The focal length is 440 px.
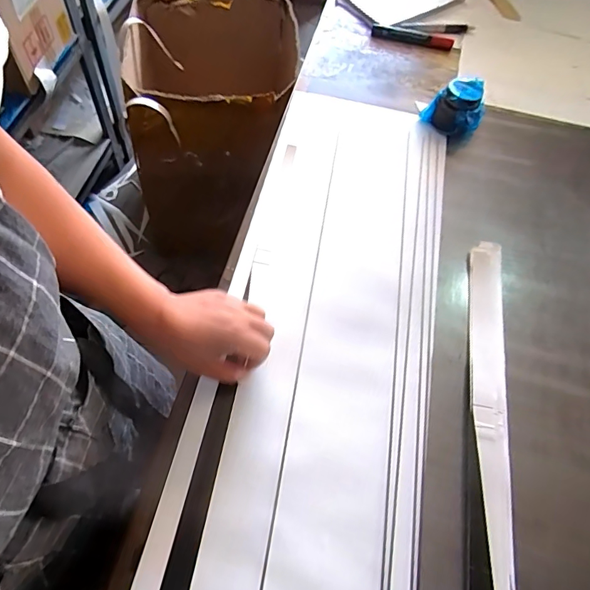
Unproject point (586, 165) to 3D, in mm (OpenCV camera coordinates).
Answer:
(400, -178, 672)

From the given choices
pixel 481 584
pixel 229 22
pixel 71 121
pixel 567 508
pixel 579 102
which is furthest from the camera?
pixel 71 121

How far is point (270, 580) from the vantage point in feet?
1.24

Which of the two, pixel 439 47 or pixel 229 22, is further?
pixel 229 22

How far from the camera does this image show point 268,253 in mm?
544

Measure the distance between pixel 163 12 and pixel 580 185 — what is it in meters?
1.21

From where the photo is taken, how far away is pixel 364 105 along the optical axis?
0.70 metres

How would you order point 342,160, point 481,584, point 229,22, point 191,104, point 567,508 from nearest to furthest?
point 481,584, point 567,508, point 342,160, point 191,104, point 229,22

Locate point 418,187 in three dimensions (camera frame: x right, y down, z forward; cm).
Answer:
(16.0, -14.0, 61.3)

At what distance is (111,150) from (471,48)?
1.23 metres

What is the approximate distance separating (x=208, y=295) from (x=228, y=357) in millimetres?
66

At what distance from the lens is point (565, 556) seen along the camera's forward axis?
423 mm

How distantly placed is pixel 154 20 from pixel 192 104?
47.6 cm

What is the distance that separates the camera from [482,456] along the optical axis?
1.451 feet

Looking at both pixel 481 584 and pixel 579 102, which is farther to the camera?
pixel 579 102

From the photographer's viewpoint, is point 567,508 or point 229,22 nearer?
point 567,508

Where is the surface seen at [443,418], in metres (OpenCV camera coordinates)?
(0.150, 0.128, 0.464)

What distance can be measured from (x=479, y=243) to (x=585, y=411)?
21.9 centimetres

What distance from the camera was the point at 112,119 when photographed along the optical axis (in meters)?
1.57

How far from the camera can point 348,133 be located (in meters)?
0.68

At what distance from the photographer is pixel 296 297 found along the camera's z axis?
0.52 m

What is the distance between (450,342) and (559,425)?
0.13m

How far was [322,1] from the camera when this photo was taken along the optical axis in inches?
89.74
